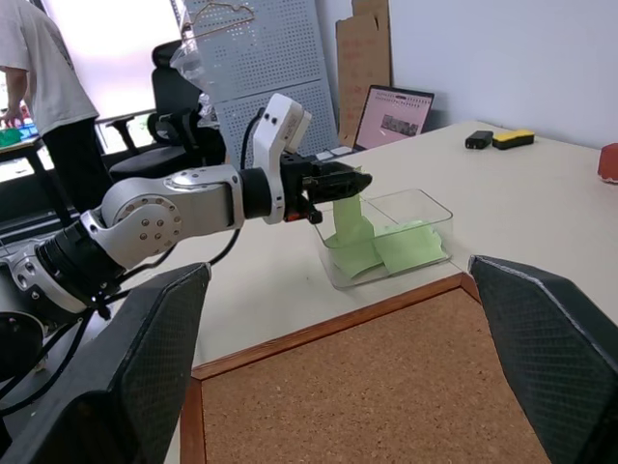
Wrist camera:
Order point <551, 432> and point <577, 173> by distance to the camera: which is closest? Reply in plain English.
Looks like point <551, 432>.
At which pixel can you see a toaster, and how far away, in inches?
No toaster in view, so I can't say.
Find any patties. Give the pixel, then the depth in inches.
I can't find the patties in this picture.
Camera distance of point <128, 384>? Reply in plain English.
Point <128, 384> sits about 2.3 in away.
